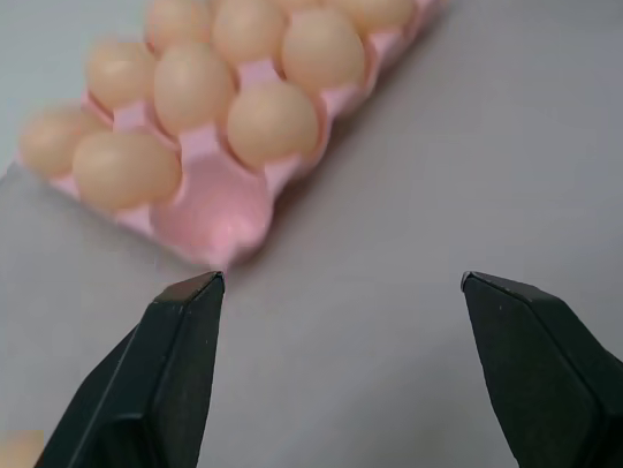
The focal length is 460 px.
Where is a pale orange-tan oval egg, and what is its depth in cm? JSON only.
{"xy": [52, 134], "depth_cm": 19.6}
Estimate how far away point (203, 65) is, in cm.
20.1
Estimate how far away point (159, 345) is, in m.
0.067
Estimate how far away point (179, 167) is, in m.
0.193
